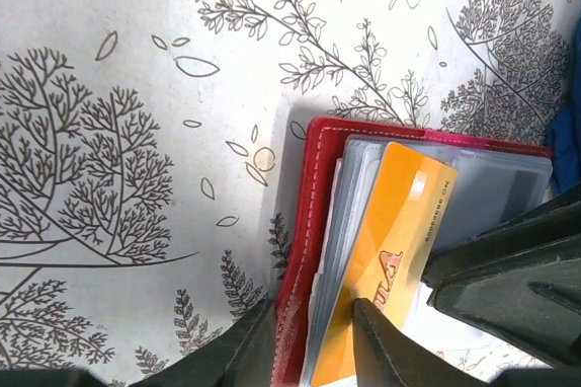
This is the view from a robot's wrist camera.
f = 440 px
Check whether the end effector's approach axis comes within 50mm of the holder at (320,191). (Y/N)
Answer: Y
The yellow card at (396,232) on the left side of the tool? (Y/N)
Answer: N
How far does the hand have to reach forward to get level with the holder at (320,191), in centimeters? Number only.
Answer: 2.0
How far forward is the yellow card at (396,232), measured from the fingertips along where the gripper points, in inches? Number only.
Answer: 0.8
